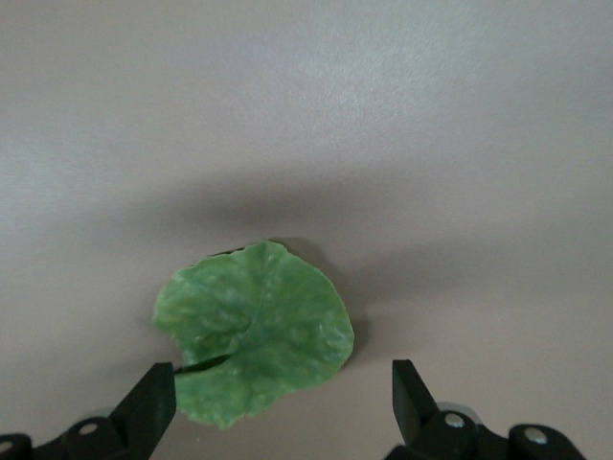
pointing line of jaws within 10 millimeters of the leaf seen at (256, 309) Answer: no
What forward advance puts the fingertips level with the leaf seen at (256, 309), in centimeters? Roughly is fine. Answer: 7 centimeters
